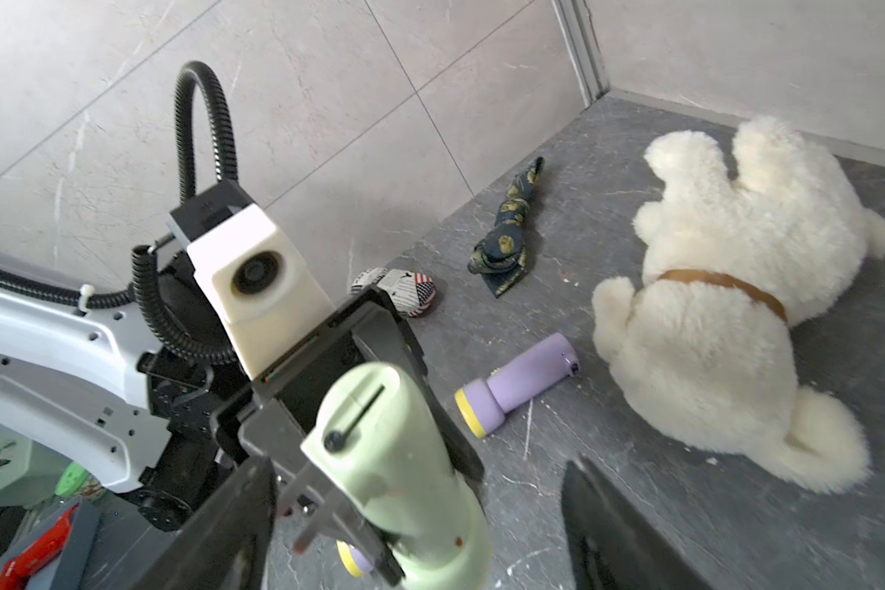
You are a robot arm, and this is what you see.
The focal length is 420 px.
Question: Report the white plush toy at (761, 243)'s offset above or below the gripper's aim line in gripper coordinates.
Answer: 2 inches down.

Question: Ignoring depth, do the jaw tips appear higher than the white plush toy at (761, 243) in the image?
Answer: No.

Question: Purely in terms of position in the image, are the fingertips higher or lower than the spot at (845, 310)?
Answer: Lower.

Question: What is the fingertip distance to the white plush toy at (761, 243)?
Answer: 12 inches.

